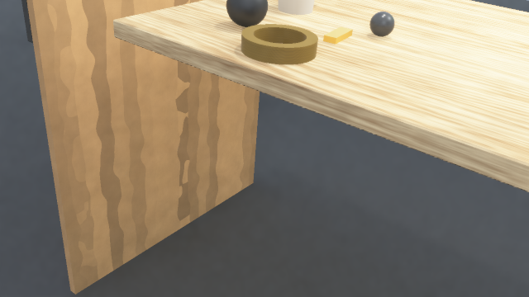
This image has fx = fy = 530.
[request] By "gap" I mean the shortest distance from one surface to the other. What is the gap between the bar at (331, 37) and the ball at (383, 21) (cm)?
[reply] 3 centimeters
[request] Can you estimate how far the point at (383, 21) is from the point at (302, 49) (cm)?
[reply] 19 centimeters
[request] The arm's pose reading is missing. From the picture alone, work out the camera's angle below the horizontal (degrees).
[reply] 29 deg
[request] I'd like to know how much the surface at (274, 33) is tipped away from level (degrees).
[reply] 90 deg
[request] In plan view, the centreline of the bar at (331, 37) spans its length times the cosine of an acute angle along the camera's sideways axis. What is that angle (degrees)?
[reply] 58 deg
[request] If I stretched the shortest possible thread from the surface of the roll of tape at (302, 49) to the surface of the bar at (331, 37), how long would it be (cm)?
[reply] 4 centimeters
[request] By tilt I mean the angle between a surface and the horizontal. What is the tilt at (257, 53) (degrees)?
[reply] 90 deg
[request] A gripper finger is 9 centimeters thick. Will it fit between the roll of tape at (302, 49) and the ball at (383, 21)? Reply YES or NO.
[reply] YES
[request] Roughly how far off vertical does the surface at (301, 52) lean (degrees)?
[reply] 0 deg
